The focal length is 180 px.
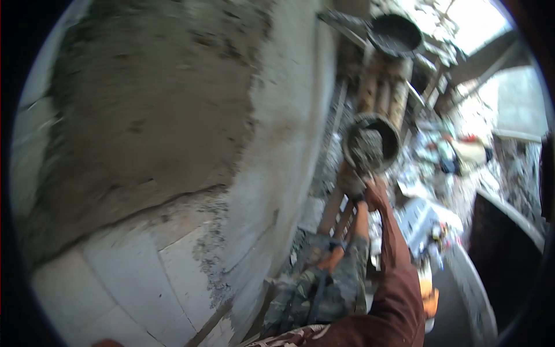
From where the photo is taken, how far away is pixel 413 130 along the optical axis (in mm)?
1953

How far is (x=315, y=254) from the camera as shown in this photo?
1156mm

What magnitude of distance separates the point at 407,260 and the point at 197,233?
0.63 meters

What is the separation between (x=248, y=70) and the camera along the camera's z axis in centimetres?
48.1

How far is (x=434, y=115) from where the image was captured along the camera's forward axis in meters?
1.68

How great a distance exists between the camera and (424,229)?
5.108 feet

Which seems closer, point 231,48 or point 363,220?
point 231,48

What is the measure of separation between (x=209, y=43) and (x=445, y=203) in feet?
11.12

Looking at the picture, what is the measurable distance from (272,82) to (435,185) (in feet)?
9.09

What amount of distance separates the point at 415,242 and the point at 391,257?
202.9cm

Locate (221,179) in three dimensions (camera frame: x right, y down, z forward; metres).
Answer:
(-0.196, 0.010, 0.552)

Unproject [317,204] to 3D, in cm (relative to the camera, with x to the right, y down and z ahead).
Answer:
(56.0, 44.1, 274.7)

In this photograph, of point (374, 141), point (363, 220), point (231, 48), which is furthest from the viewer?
point (363, 220)

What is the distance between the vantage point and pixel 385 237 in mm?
424

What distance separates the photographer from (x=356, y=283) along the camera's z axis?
0.46 m

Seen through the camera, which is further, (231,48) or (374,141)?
(374,141)

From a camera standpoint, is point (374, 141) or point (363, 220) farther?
point (363, 220)

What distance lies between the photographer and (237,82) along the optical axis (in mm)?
462

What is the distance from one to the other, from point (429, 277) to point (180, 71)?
334.1 cm

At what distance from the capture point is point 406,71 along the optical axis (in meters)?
0.61

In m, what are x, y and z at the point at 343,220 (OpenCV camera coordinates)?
(0.379, 0.271, 1.035)

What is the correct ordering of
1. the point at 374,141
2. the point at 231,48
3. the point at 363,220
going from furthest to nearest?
the point at 363,220 > the point at 374,141 > the point at 231,48

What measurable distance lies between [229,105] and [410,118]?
8.328 ft
